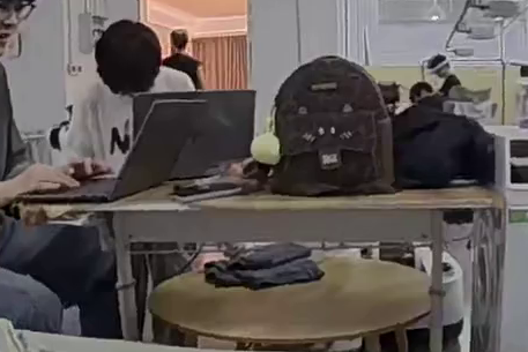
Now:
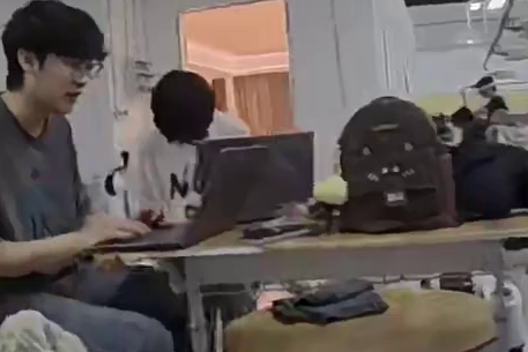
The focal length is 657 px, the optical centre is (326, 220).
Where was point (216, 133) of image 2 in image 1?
[159, 87]
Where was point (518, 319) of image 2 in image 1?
[457, 294]
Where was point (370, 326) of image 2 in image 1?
[303, 293]
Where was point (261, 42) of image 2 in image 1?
[221, 4]
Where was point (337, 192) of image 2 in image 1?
[271, 150]
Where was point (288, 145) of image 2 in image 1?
[228, 102]
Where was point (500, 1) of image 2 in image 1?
out of view
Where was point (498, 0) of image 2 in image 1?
out of view
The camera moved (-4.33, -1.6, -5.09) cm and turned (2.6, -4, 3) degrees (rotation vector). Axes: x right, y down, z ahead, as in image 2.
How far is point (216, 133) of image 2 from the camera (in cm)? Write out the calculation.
Same point in image 1: (159, 87)
Lens distortion: too large to triangulate
Depth by eye ≈ 211.5 cm
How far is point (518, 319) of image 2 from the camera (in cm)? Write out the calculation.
Same point in image 1: (457, 294)
Lens distortion: too large to triangulate
Depth by eye ≈ 153.5 cm
